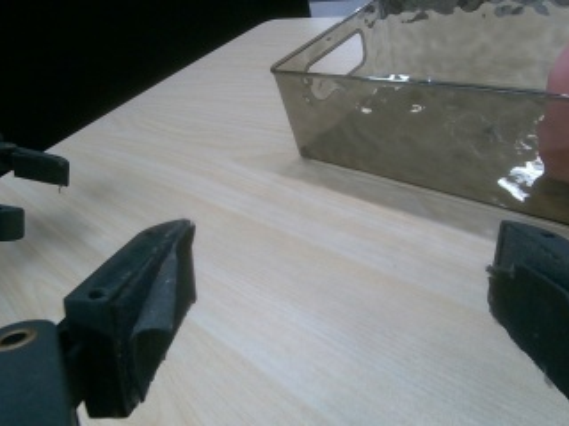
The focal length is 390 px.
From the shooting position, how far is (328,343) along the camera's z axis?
195mm

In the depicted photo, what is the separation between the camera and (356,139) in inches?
10.33

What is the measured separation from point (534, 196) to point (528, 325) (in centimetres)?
15.1

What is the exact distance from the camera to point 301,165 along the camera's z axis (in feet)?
1.04

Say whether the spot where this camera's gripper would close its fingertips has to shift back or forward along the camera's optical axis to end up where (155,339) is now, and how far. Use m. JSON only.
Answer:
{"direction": "back", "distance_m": 0.036}

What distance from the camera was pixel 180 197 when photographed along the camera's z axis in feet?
1.09

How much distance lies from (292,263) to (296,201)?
2.33 inches

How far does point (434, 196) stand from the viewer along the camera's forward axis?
24.8 cm

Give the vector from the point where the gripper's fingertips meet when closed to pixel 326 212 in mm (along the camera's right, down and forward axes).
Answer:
(14, -7, 155)

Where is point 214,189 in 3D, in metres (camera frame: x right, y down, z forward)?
(-0.058, -0.020, 0.328)

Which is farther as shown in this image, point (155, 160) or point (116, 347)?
point (155, 160)

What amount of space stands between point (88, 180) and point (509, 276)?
0.41m

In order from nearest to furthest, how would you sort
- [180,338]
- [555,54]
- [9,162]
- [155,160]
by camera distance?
[180,338], [555,54], [9,162], [155,160]

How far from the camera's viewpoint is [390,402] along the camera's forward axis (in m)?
0.17

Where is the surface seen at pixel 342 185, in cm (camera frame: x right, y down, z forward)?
(4.3, -2.0, 28.4)

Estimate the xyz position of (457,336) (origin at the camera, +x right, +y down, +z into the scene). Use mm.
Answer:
(82, 58, 178)

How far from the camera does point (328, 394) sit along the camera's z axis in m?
0.18

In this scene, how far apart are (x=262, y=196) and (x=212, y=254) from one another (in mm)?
62

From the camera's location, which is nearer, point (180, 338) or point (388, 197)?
point (180, 338)

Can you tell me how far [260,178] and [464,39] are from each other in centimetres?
21.0

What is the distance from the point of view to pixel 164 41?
1118mm

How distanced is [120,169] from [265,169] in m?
0.17

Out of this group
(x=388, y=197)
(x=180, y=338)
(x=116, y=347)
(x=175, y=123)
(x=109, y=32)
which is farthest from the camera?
(x=109, y=32)

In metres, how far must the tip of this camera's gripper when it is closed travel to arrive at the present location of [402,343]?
0.10

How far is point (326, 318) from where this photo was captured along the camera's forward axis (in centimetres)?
20.6

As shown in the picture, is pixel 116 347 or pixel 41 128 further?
pixel 41 128

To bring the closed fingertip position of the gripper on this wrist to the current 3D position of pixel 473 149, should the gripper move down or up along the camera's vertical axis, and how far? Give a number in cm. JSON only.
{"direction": "up", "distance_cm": 4.1}
